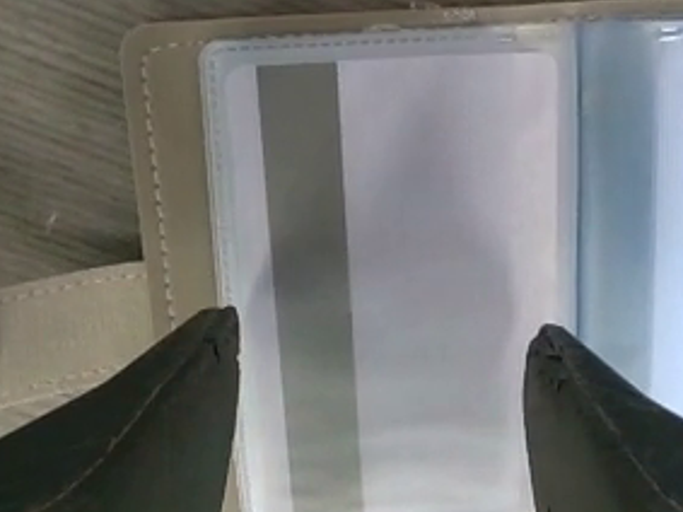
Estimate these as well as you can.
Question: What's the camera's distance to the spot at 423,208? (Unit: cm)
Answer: 15.9 centimeters

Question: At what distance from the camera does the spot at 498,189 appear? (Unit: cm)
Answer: 15.8 centimeters

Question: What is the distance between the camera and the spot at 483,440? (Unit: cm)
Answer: 17.1 centimeters

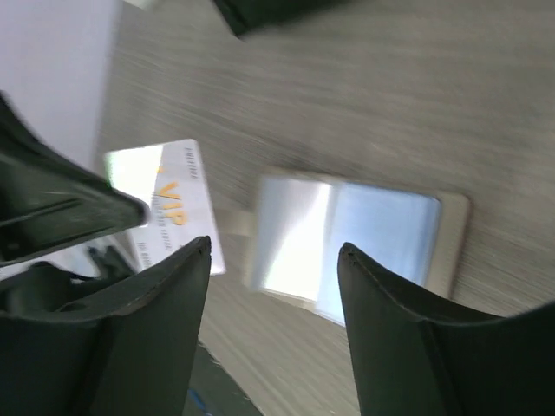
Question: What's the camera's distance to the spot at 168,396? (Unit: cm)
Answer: 9.8 centimeters

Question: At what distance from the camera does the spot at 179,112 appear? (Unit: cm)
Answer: 40.1 centimeters

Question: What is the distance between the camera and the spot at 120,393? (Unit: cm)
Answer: 7.0 centimeters

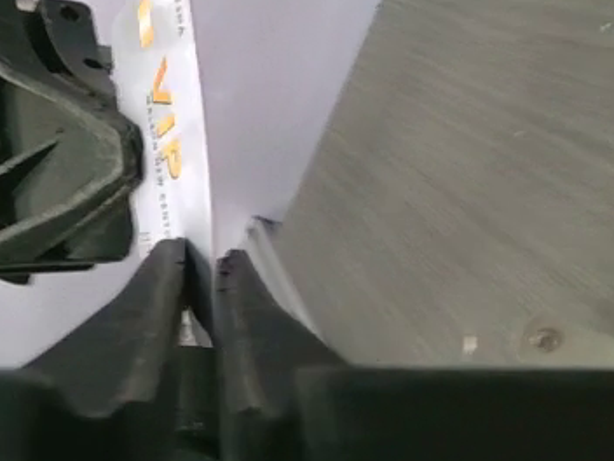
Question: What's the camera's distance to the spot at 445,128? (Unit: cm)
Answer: 48.9 centimeters

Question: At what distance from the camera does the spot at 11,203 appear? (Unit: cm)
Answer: 20.8 centimeters

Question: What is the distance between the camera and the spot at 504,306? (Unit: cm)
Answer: 39.3 centimeters

